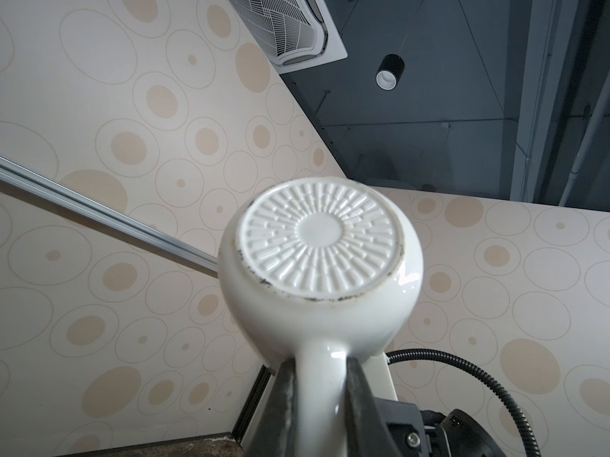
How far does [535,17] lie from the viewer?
1588mm

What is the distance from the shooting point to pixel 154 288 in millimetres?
614

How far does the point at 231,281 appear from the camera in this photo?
0.093 metres

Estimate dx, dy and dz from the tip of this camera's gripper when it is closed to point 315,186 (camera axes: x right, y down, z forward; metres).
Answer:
(-0.001, -0.067, 0.014)

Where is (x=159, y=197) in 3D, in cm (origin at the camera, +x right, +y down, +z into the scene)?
(-31.5, -6.3, 57.7)

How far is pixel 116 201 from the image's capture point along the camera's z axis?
0.526 m

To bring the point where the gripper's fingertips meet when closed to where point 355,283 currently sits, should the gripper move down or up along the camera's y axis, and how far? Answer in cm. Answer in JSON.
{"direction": "up", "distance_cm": 3.3}

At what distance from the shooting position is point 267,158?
29.61 inches

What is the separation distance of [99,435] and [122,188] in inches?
20.20

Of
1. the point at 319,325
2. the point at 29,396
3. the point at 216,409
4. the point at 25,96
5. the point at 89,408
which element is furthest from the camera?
the point at 216,409

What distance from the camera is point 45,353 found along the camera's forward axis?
503mm

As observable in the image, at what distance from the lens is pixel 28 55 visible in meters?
0.412

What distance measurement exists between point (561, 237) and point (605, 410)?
346 mm

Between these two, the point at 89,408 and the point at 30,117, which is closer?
the point at 30,117

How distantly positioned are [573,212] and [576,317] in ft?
0.814

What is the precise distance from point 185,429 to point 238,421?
18.9 cm

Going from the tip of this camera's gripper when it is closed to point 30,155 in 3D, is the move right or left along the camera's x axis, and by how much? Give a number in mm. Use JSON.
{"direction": "left", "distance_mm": 444}

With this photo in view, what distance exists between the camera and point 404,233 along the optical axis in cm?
9.2

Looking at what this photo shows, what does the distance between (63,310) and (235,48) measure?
632mm

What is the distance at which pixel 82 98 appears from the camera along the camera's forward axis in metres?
0.462

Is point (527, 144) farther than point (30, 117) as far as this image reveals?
Yes

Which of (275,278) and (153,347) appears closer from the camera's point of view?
(275,278)

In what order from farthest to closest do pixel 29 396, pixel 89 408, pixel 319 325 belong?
pixel 89 408
pixel 29 396
pixel 319 325

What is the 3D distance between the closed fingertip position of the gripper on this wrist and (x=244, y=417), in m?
0.956

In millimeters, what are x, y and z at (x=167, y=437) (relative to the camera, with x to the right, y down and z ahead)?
(-361, 517, 698)

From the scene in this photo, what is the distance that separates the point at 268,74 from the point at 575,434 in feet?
3.348

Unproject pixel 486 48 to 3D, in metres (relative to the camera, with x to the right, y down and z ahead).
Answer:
(1.588, -1.473, 2.141)
